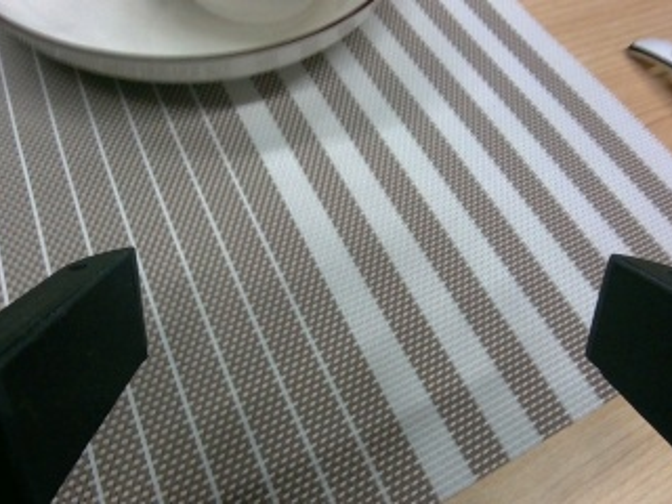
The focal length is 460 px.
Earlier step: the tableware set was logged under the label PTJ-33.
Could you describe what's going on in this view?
A striped grey-brown and white woven mat lies on a light wooden surface, with part of a pale, dark-rimmed dish resting on it at the top. A bit of a shiny metal object shows at the upper right. Two dark gripper fingers reach in from the left and right edges, with nothing between them.
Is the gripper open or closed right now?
The gripper is open, with a wide gap between its two fingers.
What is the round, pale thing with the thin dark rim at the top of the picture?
A plate or shallow dish
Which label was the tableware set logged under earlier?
It was logged under the label PTJ-33.
What is the depth value of the placemat near <318, 274>? Roughly is fine.
144mm
